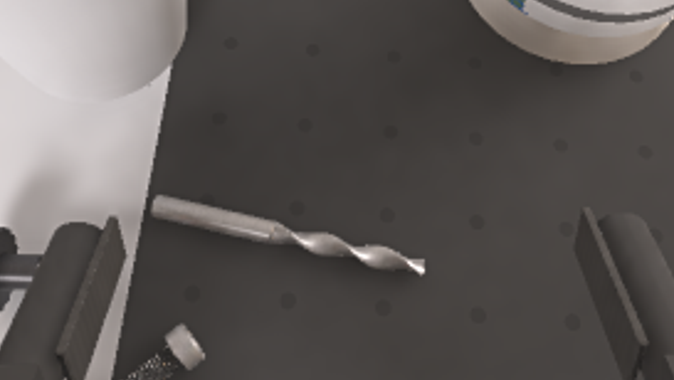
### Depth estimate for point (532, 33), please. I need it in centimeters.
18.9 cm.

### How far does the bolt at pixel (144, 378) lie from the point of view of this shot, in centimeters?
16.1 cm.

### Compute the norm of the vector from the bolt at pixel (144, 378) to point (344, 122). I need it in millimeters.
77 mm.

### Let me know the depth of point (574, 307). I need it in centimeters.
17.6 cm.

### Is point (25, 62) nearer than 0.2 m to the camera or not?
Yes.

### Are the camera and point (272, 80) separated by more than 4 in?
Yes.

